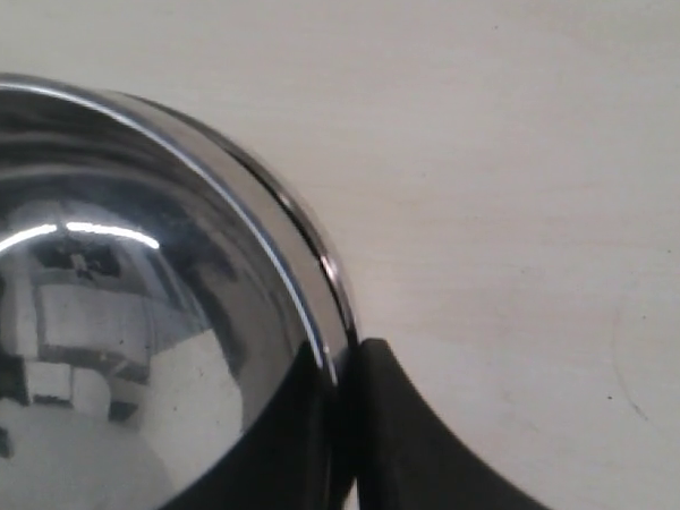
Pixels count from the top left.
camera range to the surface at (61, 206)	15 cm
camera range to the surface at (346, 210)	19 cm
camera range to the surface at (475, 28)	17 cm
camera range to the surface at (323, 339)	11 cm
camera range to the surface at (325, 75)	18 cm
